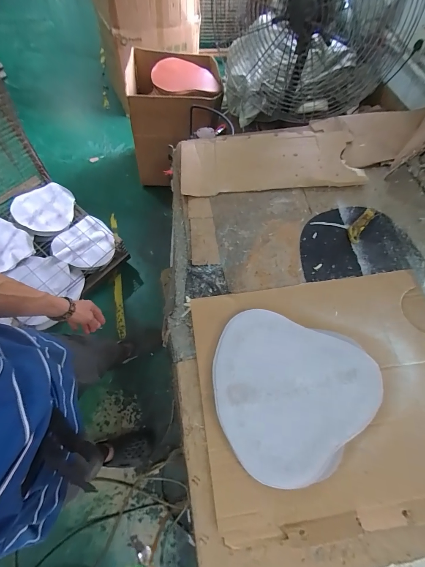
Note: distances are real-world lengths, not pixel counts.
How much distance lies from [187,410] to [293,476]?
245 millimetres

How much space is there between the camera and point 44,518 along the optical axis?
0.421 m

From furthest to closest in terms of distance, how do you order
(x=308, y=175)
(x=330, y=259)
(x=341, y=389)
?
(x=308, y=175)
(x=330, y=259)
(x=341, y=389)

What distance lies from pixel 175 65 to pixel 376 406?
5.940 ft

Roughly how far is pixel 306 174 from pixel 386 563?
0.953m

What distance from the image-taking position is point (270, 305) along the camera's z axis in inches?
29.14

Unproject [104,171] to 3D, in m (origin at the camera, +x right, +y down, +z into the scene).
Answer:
(-0.777, -0.807, 1.927)

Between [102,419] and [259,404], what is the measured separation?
96.1 centimetres

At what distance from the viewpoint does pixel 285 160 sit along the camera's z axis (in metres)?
0.924

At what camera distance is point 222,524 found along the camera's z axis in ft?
1.752

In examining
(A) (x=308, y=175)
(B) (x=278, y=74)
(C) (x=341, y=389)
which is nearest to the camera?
(C) (x=341, y=389)

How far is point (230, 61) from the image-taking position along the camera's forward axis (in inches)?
49.50

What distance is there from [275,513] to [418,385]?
16.73 inches

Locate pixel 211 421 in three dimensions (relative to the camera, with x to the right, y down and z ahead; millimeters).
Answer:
(-4, 303, 612)

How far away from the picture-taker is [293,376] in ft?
2.012

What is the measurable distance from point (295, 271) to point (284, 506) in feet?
1.749

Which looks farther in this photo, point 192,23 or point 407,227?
point 192,23

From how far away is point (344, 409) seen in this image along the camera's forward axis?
585mm

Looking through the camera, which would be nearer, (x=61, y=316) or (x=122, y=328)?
(x=61, y=316)

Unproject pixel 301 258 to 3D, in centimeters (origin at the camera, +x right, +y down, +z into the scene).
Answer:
(25.5, -7.4, 79.6)

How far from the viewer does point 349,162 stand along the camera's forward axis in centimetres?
92.8

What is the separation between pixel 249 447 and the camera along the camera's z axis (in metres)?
0.558

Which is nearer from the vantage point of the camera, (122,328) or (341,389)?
(341,389)
